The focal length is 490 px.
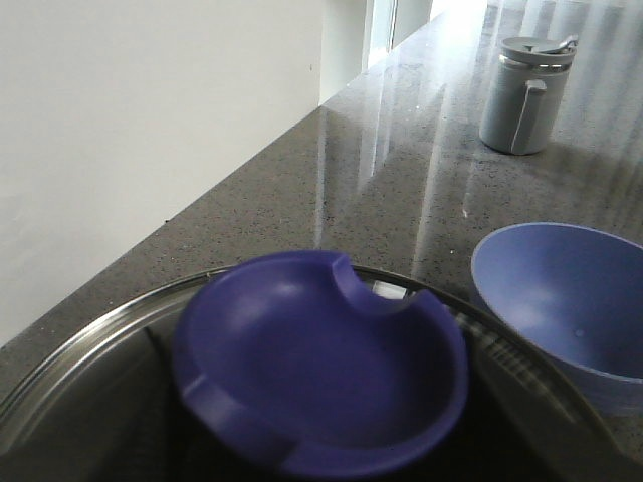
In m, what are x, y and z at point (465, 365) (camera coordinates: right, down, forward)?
(0.030, 0.030, 0.102)

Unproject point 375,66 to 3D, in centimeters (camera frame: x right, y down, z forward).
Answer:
(9.7, -28.0, 90.3)

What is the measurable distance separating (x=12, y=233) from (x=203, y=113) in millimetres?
204

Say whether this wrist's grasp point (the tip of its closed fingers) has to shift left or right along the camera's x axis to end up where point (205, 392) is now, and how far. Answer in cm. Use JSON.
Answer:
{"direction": "left", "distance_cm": 2.1}

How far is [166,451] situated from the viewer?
101mm

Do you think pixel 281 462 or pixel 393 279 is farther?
pixel 393 279

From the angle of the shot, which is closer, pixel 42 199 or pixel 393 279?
pixel 393 279

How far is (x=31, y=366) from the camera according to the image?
0.329 meters

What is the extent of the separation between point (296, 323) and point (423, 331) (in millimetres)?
30

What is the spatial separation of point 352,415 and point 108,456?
4.6 cm

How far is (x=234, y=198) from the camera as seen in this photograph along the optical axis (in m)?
0.510

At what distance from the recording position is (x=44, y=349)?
34.0cm

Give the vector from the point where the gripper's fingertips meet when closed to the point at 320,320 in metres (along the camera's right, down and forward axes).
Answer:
(0.000, -0.008, 0.005)

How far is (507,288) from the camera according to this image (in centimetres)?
37.7

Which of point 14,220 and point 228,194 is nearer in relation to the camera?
point 14,220

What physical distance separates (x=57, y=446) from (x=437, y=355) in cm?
7.2

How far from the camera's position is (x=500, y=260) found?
14.69 inches

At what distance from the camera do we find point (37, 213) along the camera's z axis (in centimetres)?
33.5

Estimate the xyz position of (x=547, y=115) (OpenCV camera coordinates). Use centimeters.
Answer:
(26.6, -12.4, 59.0)

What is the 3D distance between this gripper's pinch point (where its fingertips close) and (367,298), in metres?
0.020

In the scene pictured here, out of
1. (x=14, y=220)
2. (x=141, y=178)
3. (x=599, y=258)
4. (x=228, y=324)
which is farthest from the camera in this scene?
(x=141, y=178)

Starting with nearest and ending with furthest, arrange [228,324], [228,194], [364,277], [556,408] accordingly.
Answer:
[556,408]
[228,324]
[364,277]
[228,194]

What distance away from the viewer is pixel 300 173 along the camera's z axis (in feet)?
1.848

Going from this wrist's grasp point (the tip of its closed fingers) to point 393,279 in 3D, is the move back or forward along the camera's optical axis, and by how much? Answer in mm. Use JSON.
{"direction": "forward", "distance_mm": 99}

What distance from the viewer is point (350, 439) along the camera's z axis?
0.320ft

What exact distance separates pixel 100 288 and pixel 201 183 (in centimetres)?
15.5

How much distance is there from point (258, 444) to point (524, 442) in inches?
1.81
